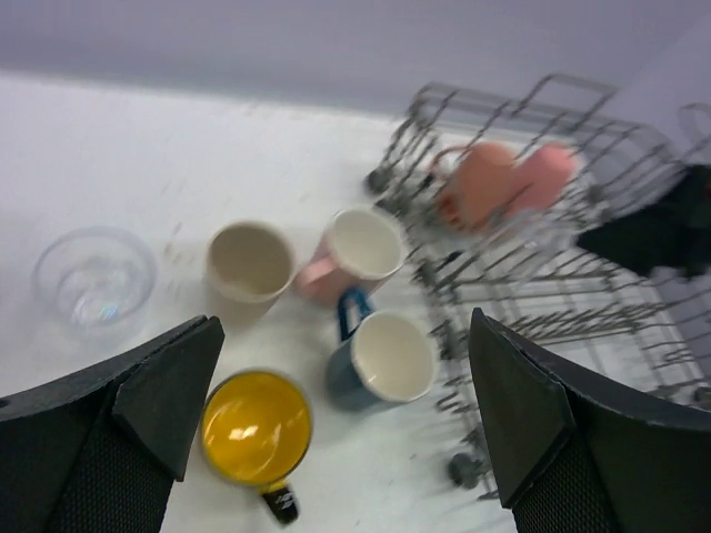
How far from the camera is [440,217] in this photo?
578 millimetres

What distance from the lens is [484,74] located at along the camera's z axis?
720mm

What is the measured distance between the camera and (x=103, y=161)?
47.6cm

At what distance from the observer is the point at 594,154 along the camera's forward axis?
0.912m

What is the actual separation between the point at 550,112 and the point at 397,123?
378 millimetres

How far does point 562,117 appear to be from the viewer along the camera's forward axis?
2.993 ft

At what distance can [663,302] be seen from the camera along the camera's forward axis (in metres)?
0.775

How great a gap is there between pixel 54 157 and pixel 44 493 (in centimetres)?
49.9

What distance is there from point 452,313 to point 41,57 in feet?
1.909

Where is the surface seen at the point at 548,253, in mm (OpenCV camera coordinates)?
(218, -19, 507)

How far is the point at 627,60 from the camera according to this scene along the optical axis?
2.570ft

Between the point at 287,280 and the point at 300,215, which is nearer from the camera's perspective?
the point at 287,280

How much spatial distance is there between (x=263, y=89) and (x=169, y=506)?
0.528 meters

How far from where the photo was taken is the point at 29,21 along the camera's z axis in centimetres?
46.3

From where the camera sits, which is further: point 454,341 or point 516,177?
point 516,177

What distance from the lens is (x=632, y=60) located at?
787 mm

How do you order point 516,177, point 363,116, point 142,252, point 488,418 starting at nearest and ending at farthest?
point 488,418 < point 142,252 < point 516,177 < point 363,116

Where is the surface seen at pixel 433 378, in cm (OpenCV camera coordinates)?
(6.4, 9.7, 38.7)

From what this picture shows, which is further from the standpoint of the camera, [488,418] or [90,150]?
[90,150]

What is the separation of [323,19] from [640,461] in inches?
23.91

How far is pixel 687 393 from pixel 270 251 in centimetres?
68.5

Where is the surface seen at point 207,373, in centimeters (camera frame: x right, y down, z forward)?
(-5.1, 3.4, 14.3)

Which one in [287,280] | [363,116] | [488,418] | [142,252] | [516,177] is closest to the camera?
[488,418]
